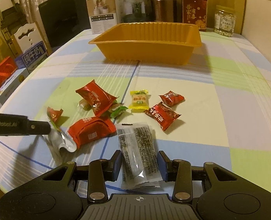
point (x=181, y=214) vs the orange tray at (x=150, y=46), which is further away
The orange tray at (x=150, y=46).
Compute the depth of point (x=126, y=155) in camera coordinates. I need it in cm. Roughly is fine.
About 14 cm.
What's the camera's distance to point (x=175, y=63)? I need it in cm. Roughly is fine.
About 33 cm.
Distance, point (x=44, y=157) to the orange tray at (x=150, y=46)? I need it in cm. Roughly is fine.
About 30 cm.
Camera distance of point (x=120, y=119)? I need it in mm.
About 225 mm.
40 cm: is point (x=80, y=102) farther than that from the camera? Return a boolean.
False
